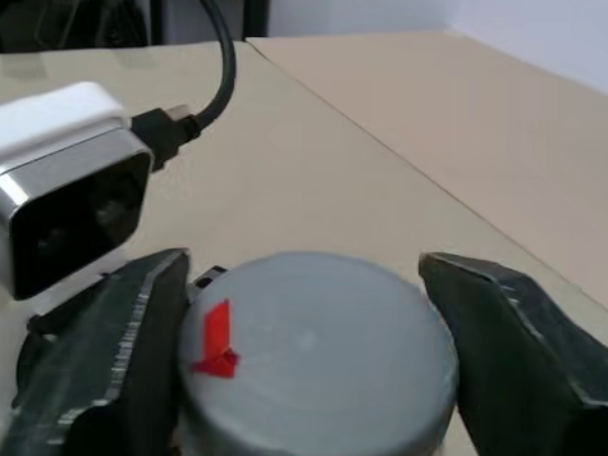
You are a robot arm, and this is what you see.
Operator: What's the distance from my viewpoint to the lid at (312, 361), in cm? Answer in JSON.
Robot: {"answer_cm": 7.8}
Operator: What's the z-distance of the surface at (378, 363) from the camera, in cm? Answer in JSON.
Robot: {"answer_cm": 7.9}
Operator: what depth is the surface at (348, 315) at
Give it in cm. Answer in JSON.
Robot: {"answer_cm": 8.5}
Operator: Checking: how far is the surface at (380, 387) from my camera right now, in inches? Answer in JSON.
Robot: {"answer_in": 3.0}
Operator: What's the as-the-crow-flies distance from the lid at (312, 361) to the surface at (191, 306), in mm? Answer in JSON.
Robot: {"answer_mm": 25}
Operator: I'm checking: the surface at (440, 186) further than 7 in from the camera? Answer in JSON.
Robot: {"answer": true}
